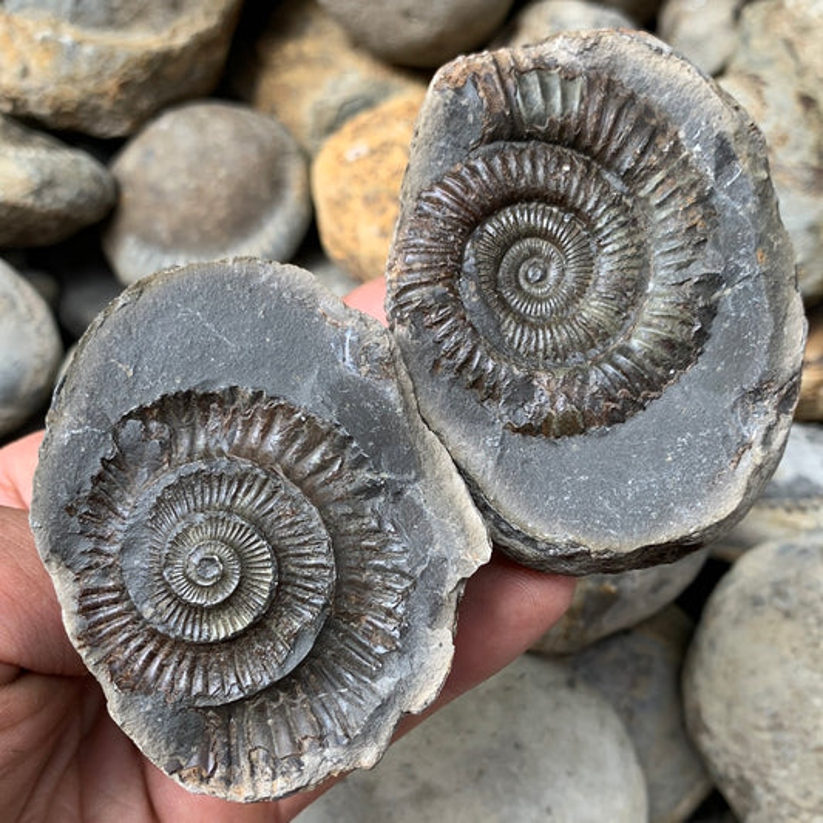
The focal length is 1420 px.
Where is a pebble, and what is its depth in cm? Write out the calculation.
Location: (504, 760)
Opposite edges: (297, 819), (627, 738)
Span in the image = √((627 − 297)² + (819 − 738)²) = 340 px
Real span ≈ 6.6 cm
Depth = focal length × real span ÷ span in the image = 1420 × 6.6 ÷ 340 = 27.6 cm
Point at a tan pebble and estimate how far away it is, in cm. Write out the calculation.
Location: (363, 184)
Opposite edges: (343, 267), (386, 101)
Span in the image = √((386 − 343)² + (267 − 101)²) = 171 px
Real span ≈ 3.7 cm
Depth = focal length × real span ÷ span in the image = 1420 × 3.7 ÷ 171 = 30.7 cm
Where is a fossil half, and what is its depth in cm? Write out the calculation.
Location: (596, 300)
Opposite edges: (550, 40), (643, 564)
Span in the image = √((643 − 550)² + (564 − 40)²) = 532 px
Real span ≈ 8.7 cm
Depth = focal length × real span ÷ span in the image = 1420 × 8.7 ÷ 532 = 23.2 cm
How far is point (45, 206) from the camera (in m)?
0.288
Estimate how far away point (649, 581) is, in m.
0.280
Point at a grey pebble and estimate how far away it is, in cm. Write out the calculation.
Location: (207, 190)
Opposite edges: (108, 223), (304, 161)
Span in the image = √((304 − 108)² + (223 − 161)²) = 206 px
Real span ≈ 4.6 cm
Depth = focal length × real span ÷ span in the image = 1420 × 4.6 ÷ 206 = 31.7 cm
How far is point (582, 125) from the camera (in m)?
0.231
